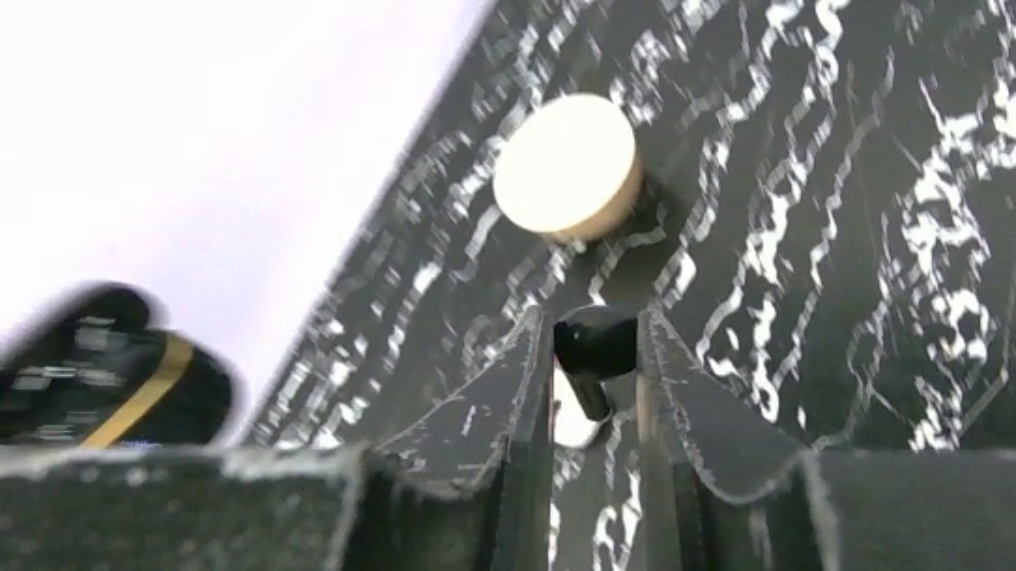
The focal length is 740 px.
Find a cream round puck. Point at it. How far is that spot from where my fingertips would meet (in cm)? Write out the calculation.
Where the fingertips would meet: at (597, 328), depth ≈ 14.9 cm
Cream round puck: at (567, 169), depth ≈ 55.3 cm
Ahead = object depth - fingertip depth = 55.3 - 14.9 = 40.4 cm
Right of the fingertips ≈ -2.7 cm
Down from the fingertips ≈ -6.7 cm
Straight-line distance = sqrt(ahead^2 + right^2 + down^2) = sqrt(40.4^2 + (-2.7)^2 + (-6.7)^2) = 41.0 cm
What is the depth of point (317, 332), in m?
0.669
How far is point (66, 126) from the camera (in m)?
0.536
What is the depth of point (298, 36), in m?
0.667
